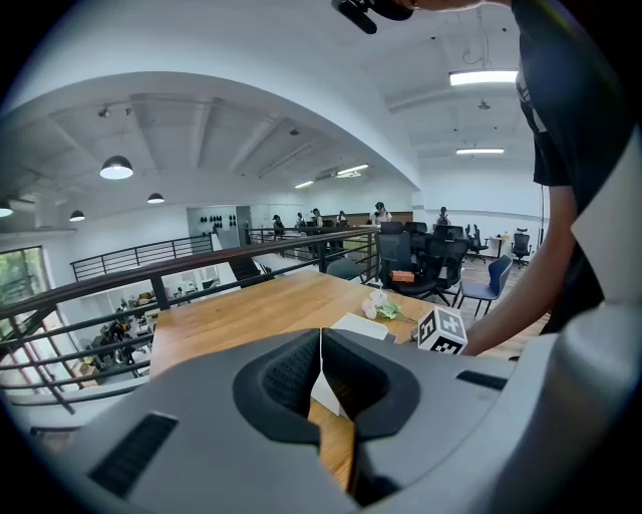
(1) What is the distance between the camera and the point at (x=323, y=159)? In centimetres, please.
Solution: 518.7
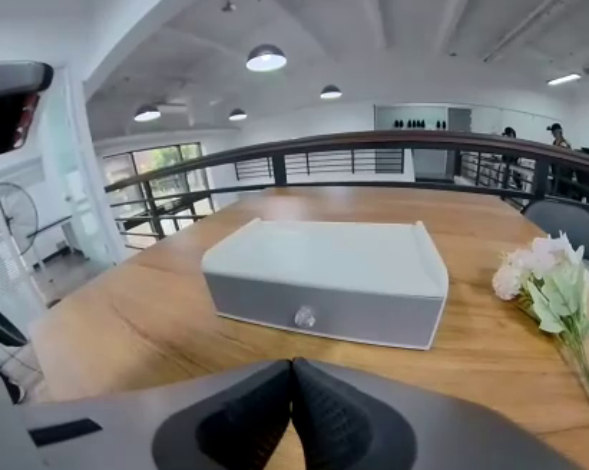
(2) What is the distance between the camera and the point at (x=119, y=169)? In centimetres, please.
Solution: 457.7
